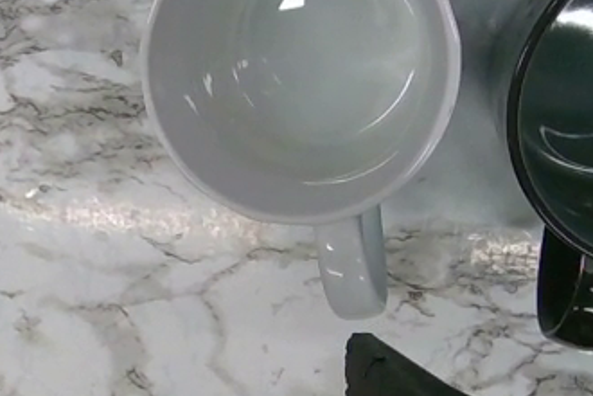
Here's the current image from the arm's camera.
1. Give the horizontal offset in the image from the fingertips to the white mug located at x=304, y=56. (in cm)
Right: 5.0 cm.
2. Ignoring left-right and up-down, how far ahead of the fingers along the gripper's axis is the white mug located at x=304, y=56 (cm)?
15.6 cm.
